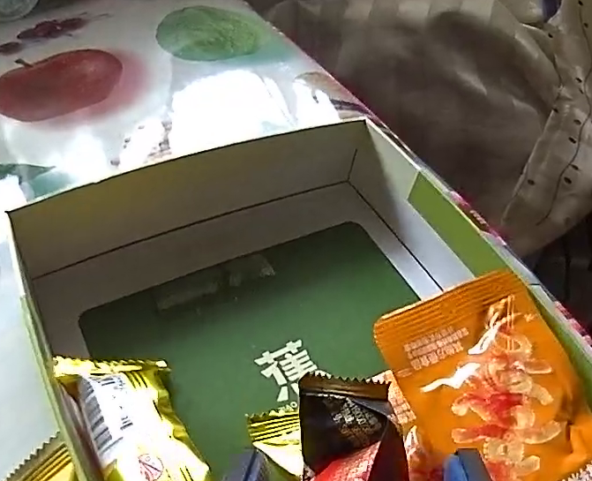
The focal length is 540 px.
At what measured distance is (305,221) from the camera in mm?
223

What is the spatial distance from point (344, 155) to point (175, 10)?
0.735ft

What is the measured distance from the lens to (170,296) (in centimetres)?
18.9

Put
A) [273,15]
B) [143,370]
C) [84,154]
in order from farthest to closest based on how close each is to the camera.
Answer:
1. [273,15]
2. [84,154]
3. [143,370]

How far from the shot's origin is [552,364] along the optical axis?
14.8cm

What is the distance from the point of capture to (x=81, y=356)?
0.17 meters

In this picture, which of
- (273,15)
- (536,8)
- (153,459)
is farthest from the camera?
(273,15)

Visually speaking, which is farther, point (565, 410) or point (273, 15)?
point (273, 15)

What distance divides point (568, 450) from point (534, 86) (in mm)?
475

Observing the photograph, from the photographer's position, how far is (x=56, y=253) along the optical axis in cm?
18.2

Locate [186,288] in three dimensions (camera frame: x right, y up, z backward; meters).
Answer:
(-0.039, -0.016, -0.192)

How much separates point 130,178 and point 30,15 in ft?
0.91

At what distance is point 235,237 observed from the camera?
0.694ft

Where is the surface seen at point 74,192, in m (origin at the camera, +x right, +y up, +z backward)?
(-0.074, 0.018, -0.171)

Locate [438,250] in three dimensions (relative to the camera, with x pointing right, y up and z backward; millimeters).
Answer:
(54, -3, -204)

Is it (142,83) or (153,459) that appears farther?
(142,83)

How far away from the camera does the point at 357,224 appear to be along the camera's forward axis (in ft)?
0.74

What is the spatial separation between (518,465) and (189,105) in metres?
0.23

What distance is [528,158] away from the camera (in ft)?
1.68

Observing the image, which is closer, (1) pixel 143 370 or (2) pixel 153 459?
(2) pixel 153 459

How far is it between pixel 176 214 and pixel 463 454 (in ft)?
0.46

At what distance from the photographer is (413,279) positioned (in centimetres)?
20.9

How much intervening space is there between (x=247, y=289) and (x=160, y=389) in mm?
62
